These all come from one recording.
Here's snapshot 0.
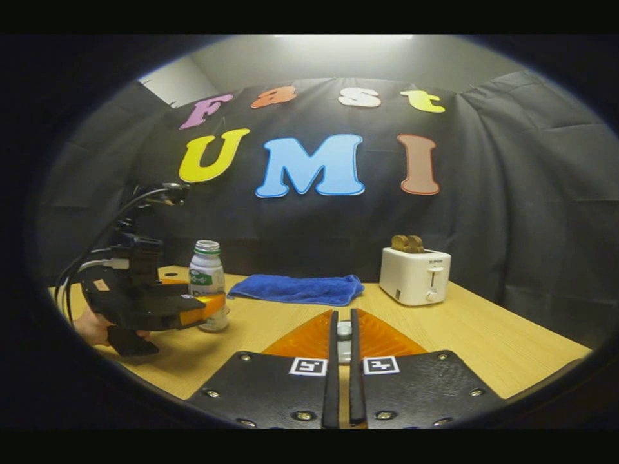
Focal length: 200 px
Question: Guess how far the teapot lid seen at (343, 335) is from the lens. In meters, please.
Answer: The depth of the teapot lid seen at (343, 335) is 0.100 m.

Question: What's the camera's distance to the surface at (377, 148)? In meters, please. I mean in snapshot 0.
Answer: The distance from the camera to the surface at (377, 148) is 0.578 m.

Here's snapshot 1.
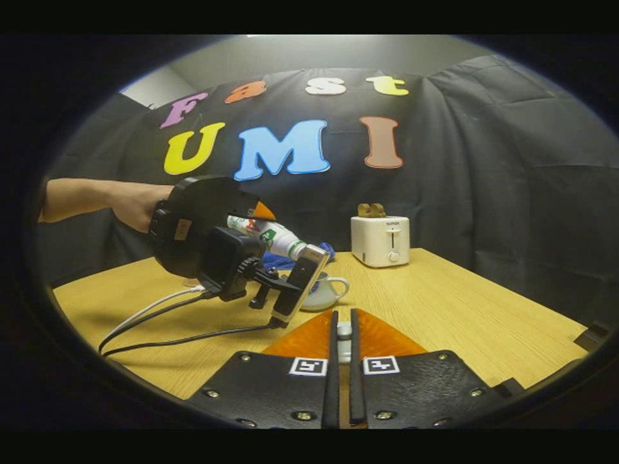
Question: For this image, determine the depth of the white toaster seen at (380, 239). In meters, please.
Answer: The z-distance from the camera to the white toaster seen at (380, 239) is 0.477 m.

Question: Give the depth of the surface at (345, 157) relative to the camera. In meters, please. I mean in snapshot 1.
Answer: From where the picture was taken, the surface at (345, 157) is about 0.638 m away.

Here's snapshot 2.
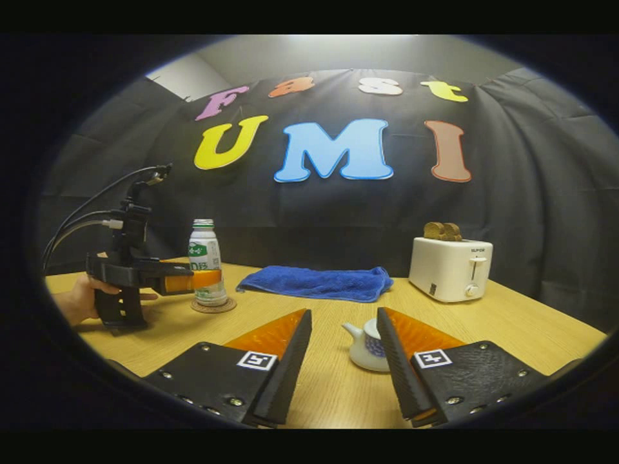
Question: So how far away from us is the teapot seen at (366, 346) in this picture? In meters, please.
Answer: From the lens, the teapot seen at (366, 346) is about 0.156 m away.

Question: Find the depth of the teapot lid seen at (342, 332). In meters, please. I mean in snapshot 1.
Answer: The distance from the camera to the teapot lid seen at (342, 332) is 0.101 m.

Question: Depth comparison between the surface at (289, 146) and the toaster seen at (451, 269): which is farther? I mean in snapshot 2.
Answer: Comparing the toaster seen at (451, 269) and the surface at (289, 146), the more distant object is the surface at (289, 146).

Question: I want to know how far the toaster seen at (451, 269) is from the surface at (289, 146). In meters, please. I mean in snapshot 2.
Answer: A straight line from the toaster seen at (451, 269) to the surface at (289, 146) would be 0.596 m long.

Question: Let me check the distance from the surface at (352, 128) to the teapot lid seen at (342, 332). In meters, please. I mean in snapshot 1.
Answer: The 3D distance between the surface at (352, 128) and the teapot lid seen at (342, 332) comes to 0.738 m.

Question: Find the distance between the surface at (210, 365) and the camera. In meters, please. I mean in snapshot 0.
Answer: The camera's distance to the surface at (210, 365) comes out to 0.172 m.

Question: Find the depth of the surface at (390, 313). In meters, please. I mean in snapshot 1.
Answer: The surface at (390, 313) has a depth from the camera of 0.251 m.

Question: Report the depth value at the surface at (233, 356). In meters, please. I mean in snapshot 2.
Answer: The z-distance from the camera to the surface at (233, 356) is 0.064 m.

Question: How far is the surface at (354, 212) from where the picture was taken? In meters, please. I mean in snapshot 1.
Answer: From where the picture was taken, the surface at (354, 212) is about 0.672 m away.

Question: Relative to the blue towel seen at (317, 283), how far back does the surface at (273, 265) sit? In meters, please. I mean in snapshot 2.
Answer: The distance from the camera to the surface at (273, 265) exceeds that to the blue towel seen at (317, 283) by 0.185 m.

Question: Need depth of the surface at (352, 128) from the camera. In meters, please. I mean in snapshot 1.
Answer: The surface at (352, 128) has a depth from the camera of 0.615 m.

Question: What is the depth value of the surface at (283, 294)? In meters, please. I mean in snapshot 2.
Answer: Seen from the camera, the surface at (283, 294) lies at a depth of 0.421 m.

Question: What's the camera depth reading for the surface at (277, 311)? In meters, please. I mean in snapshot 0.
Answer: The distance between the lens and the surface at (277, 311) is 0.408 m.

